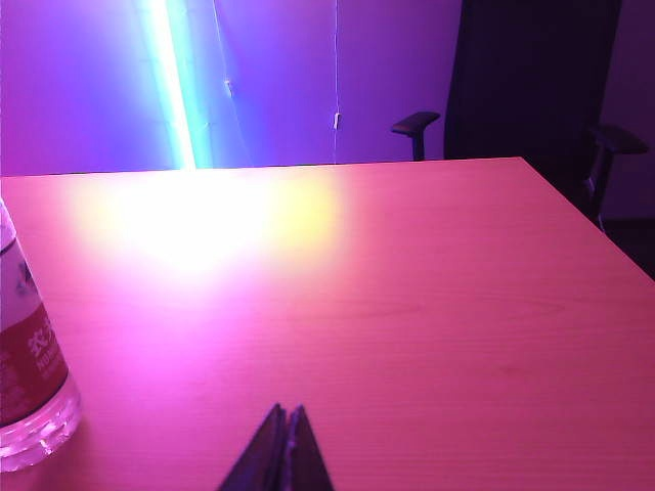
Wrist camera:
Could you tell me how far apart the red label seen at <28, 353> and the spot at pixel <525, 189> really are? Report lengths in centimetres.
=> 56.6 centimetres
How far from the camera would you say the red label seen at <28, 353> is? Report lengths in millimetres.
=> 237 millimetres
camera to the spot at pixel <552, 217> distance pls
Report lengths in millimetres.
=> 535 millimetres
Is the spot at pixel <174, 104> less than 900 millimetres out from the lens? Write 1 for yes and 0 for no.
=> 0
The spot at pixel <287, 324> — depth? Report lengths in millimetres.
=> 378 millimetres
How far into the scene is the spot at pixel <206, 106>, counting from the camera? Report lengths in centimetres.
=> 180.7 centimetres
